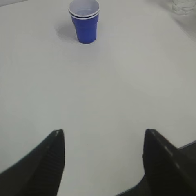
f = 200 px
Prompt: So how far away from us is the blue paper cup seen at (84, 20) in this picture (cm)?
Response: approximately 44.2 centimeters

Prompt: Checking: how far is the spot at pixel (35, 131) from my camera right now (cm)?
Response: approximately 38.2 centimeters

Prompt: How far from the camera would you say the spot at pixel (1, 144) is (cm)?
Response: approximately 37.0 centimeters

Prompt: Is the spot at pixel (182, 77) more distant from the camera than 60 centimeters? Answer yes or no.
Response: no

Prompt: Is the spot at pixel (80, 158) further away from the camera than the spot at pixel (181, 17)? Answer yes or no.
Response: no

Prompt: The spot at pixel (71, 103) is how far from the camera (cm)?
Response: approximately 41.2 centimeters

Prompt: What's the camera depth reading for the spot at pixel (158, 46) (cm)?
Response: approximately 49.4 centimeters

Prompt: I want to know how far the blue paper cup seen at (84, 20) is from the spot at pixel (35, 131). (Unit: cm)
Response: approximately 25.8 centimeters

